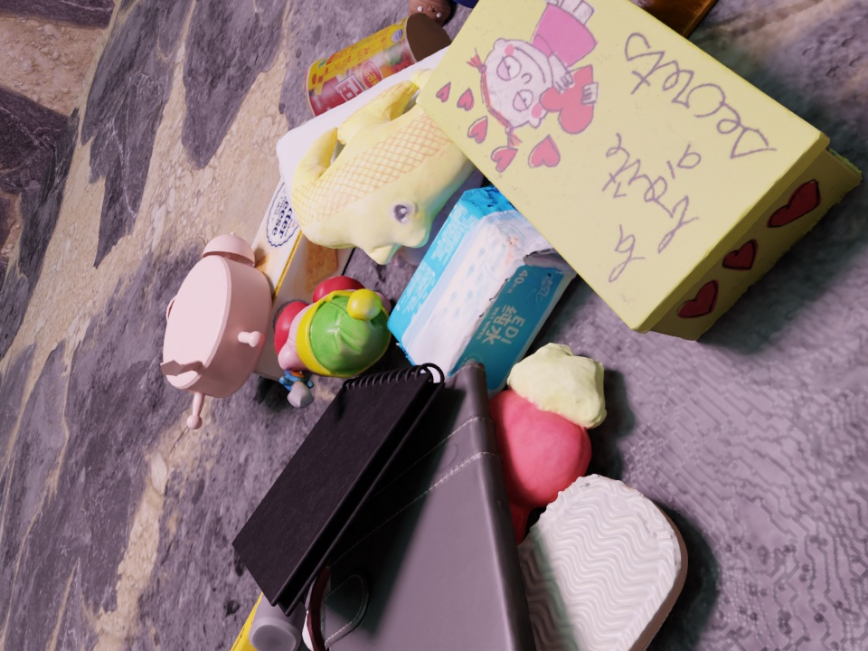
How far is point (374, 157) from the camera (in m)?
0.586
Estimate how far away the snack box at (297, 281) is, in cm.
82.1
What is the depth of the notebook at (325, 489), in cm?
58.4
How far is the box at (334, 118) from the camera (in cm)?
68.6
